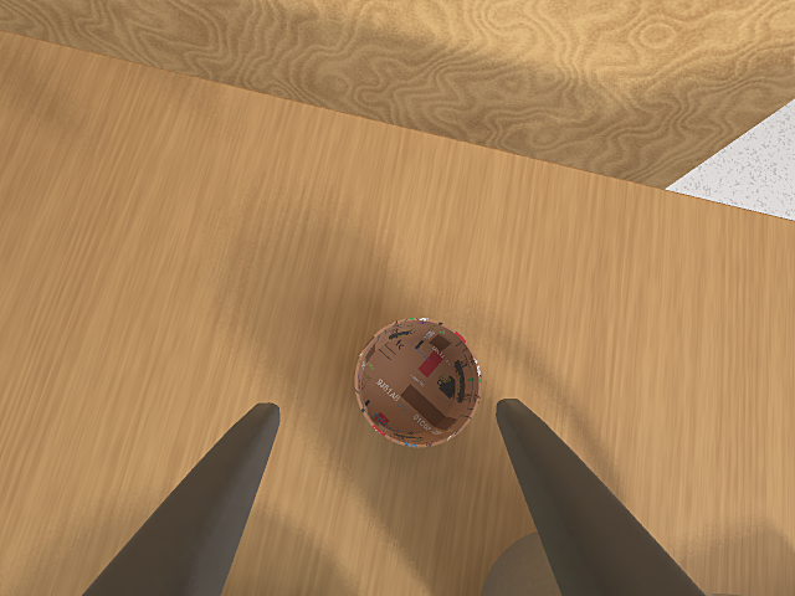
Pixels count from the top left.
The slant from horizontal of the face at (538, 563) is 90 degrees.
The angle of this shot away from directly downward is 15 degrees.
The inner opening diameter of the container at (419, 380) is 5.2 cm.
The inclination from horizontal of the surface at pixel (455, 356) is 84 degrees.
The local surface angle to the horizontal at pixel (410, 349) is 0 degrees.
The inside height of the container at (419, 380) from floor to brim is 3.1 cm.
